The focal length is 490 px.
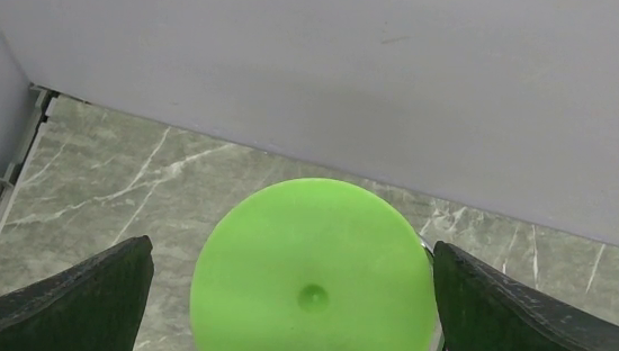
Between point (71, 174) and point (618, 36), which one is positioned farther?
point (71, 174)

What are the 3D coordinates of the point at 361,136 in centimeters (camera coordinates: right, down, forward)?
(4.9, -3.6, 46.1)

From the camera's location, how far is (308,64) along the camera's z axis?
14.92 inches

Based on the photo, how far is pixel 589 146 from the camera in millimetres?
398

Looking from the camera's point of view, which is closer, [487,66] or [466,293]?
[466,293]

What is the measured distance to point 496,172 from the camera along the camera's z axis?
0.47 meters

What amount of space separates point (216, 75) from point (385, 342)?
323mm

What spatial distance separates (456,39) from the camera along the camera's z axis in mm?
322

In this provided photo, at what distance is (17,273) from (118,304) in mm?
387

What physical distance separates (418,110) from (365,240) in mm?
274

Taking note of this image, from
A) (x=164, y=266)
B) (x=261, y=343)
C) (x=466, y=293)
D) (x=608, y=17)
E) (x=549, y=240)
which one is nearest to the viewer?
(x=466, y=293)

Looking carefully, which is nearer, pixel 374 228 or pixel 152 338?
pixel 374 228

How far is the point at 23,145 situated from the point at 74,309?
0.47 meters

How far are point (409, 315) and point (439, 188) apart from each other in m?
0.40

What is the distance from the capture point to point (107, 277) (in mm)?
117

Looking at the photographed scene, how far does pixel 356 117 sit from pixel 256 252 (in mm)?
298

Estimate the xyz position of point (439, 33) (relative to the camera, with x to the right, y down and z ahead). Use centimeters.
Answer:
(8.5, -9.3, 31.9)

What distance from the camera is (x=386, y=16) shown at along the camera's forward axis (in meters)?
0.32

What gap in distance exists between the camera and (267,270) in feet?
0.49

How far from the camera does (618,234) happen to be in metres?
0.54

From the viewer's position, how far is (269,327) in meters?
0.14

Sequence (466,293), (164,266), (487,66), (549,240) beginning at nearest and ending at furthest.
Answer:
(466,293) → (487,66) → (164,266) → (549,240)

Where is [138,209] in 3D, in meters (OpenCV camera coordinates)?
(-0.168, 0.034, 0.477)
